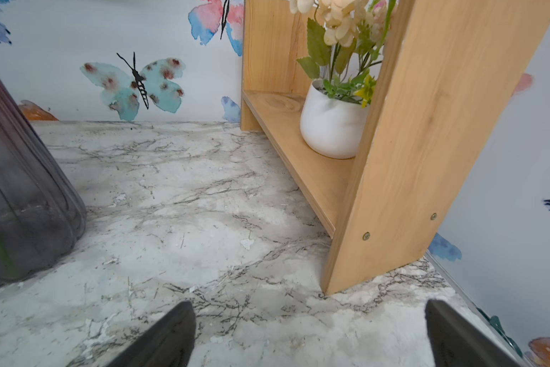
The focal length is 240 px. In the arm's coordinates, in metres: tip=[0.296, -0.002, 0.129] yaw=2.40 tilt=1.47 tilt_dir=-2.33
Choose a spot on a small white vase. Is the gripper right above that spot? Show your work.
Small white vase: at (332, 118)
Spot straight below the gripper: below the image
Gap right in the image ≈ 0.030 m
Gap up in the image ≈ 0.215 m
Image right, in the arm's axes = (cos(yaw), sin(yaw)) = (cos(2.40), sin(2.40)) = (-0.737, 0.675)
Image up, in the arm's axes = (-sin(yaw), cos(yaw)) = (-0.675, -0.737)
Move = gap right · image right + gap up · image up = 0.030 · (-0.737, 0.675) + 0.215 · (-0.675, -0.737) = (-0.167, -0.138) m
Target = tip + move = (0.296, -0.002) + (-0.167, -0.138) = (0.129, -0.140) m
Distance to move = √((-0.167)² + (-0.138)²) = 0.217 m
Lined up (within 0.02 m)? 0.217 ≥ 0.02, so no
